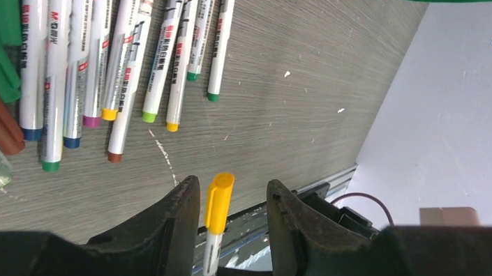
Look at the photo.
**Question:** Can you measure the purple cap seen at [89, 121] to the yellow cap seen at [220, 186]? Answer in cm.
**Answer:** That's roughly 8.9 centimeters.

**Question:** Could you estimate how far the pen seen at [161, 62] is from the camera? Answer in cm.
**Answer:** 20.0 centimeters, roughly.

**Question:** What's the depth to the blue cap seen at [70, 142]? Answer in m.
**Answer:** 0.177 meters.

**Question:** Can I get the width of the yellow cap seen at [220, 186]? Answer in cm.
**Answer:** That'd be about 1.3 centimeters.

